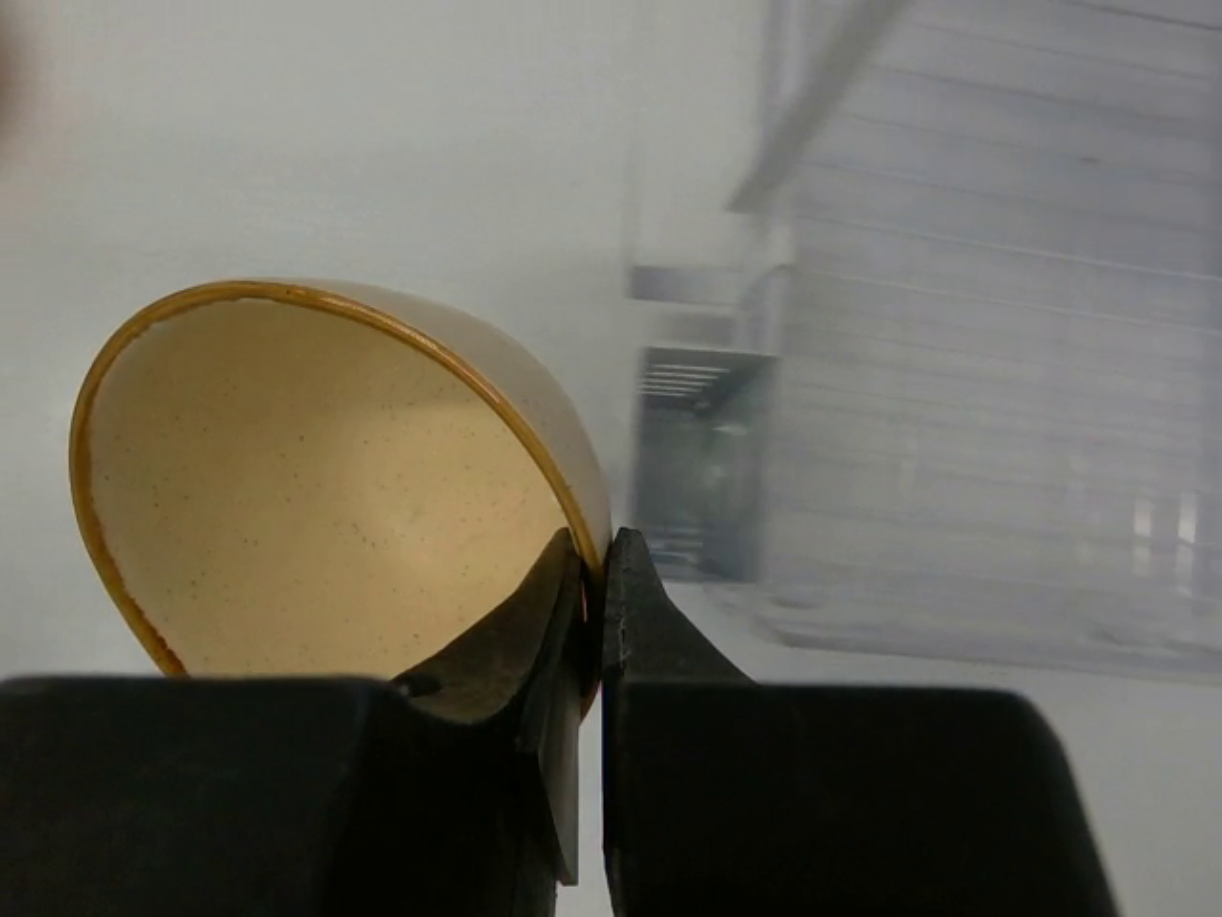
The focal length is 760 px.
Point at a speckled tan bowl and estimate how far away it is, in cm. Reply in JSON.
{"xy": [325, 469], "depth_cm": 17.6}
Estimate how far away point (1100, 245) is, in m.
0.408
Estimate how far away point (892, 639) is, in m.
0.383
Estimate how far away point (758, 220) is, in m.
0.390
